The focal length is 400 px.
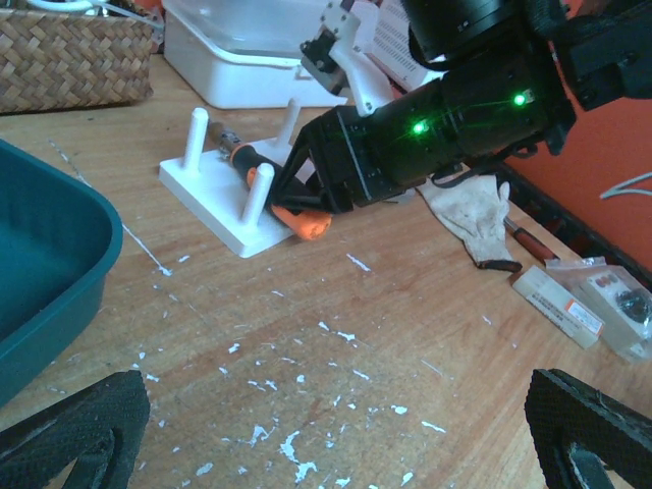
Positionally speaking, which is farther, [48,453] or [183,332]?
[183,332]

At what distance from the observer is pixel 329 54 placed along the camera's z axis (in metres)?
0.27

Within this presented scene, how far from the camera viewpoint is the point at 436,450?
26.8 cm

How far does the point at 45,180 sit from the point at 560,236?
0.70 meters

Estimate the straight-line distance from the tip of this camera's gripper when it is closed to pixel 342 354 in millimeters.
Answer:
207

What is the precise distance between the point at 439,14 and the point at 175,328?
242mm

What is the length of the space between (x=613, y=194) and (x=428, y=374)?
0.51 meters

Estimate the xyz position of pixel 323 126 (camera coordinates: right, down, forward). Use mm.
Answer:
(-6, -80, 259)

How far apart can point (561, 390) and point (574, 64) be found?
172 mm

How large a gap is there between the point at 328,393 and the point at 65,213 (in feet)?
0.66

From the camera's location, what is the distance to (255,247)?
32.6 cm

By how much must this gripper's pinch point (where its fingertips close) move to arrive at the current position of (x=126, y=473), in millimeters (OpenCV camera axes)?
(-47, 16, -8)

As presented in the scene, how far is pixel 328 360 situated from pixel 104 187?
23.0 centimetres

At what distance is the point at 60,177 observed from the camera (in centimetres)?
22.7

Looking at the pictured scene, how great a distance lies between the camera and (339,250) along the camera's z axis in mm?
383

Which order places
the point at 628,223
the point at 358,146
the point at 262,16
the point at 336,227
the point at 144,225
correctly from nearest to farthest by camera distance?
the point at 358,146
the point at 144,225
the point at 336,227
the point at 262,16
the point at 628,223

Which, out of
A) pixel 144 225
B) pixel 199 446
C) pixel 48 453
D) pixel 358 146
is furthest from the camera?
pixel 144 225

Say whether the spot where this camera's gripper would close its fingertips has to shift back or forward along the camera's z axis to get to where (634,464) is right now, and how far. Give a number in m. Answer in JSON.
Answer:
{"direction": "back", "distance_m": 0.034}

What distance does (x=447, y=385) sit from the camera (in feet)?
1.03

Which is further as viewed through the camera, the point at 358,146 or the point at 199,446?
the point at 358,146

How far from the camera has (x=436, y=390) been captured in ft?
1.00

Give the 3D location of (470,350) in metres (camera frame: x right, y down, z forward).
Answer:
(0.122, 0.090, 0.352)

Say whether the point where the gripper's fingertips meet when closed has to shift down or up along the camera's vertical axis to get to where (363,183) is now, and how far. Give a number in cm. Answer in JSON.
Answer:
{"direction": "up", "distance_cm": 7.6}

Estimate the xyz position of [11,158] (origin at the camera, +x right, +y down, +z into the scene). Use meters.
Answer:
(-0.185, -0.052, 0.226)

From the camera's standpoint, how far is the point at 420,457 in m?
0.26

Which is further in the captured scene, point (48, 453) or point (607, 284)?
point (607, 284)

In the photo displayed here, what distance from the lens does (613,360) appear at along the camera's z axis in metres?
0.43
